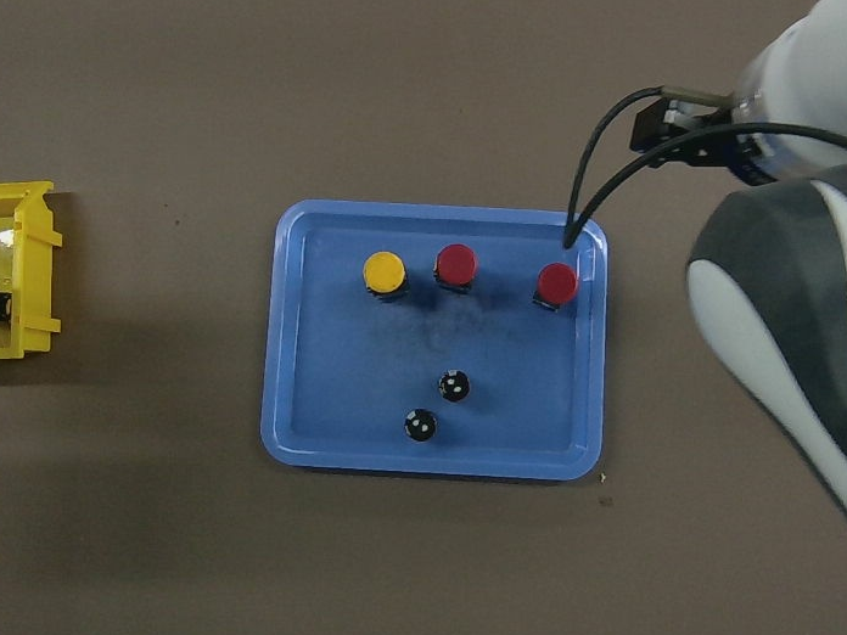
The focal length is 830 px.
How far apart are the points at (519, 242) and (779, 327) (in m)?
0.524
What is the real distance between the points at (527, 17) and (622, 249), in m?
0.268
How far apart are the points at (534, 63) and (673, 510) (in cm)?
48.4
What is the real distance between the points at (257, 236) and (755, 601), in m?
0.619
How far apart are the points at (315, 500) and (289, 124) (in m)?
0.390
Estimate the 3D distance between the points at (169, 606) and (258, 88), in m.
0.534
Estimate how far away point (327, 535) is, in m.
0.834
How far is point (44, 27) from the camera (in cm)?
88.5
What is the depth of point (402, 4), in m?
0.892
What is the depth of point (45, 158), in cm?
87.5
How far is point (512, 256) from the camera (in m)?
0.858
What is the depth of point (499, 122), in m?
0.880
